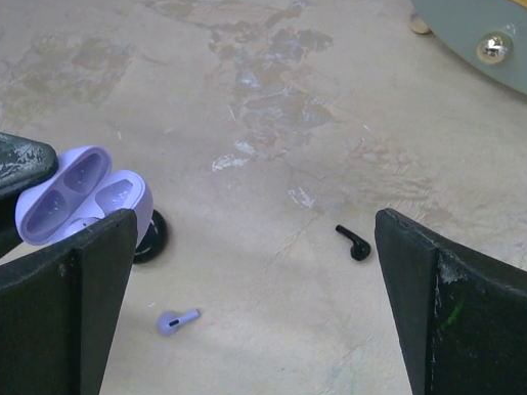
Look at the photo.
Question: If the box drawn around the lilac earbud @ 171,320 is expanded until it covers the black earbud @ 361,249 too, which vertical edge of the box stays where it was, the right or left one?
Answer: Left.

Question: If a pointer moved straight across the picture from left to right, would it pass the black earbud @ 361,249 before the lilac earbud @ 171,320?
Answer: No.

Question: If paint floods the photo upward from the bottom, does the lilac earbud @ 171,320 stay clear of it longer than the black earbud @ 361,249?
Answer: No.

